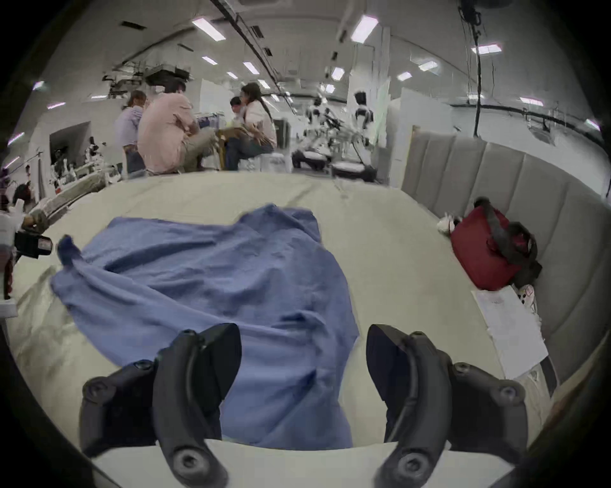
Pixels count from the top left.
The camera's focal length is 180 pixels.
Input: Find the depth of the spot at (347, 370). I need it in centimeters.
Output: 16.5
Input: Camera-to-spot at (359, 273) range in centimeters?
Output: 30.1
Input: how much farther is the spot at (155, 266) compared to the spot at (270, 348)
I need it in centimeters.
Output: 7.7
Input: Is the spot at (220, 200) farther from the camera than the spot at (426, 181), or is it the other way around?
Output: spot at (426, 181)
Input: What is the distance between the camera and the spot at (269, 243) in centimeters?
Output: 32.3
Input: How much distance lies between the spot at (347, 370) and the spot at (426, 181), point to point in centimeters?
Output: 80.4
